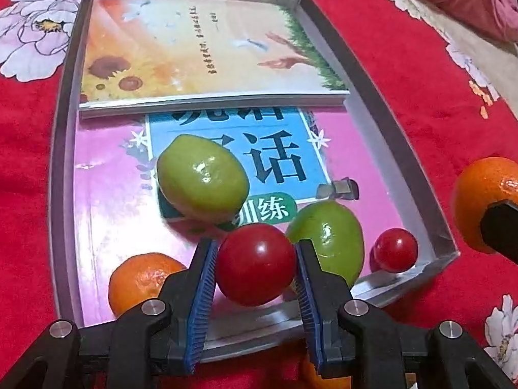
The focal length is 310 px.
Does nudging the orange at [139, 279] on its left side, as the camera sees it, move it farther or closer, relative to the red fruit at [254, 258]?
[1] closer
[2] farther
[1]
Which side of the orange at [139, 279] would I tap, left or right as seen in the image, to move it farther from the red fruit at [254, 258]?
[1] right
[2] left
[1]
